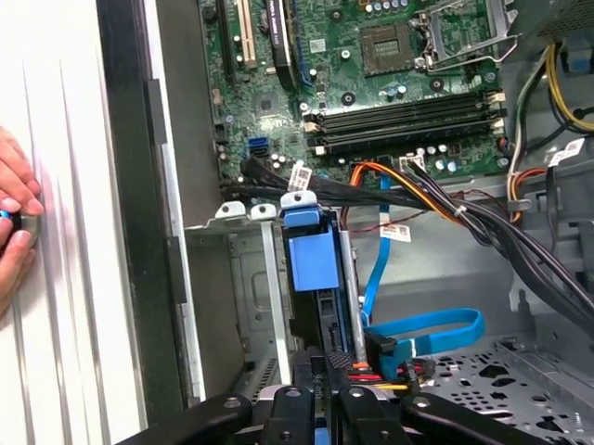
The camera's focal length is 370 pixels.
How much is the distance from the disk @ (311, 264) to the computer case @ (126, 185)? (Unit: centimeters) Estimated: 9.4 centimeters.
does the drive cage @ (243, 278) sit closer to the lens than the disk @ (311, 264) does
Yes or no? No
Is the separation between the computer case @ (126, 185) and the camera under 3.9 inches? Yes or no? No
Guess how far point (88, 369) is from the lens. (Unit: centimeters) Depth: 35.9 centimeters.
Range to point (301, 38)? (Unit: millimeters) Depth: 323 millimeters.
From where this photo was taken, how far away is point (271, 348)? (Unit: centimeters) About 33.2 centimeters.
